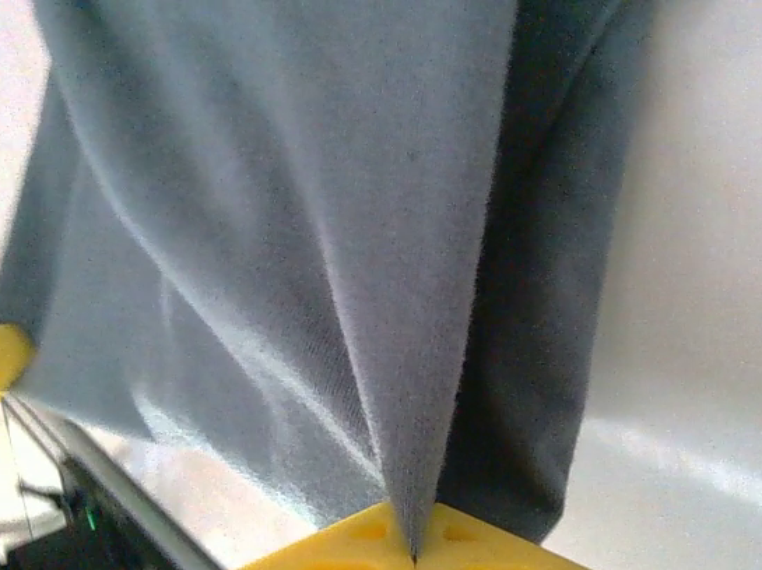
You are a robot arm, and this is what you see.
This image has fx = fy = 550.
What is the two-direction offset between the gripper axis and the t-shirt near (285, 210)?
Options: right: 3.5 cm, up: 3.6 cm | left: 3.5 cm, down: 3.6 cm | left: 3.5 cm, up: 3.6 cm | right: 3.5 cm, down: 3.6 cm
left: 3.5 cm, up: 3.6 cm

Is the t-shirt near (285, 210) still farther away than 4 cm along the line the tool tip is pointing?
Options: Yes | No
Yes

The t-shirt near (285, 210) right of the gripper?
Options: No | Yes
No

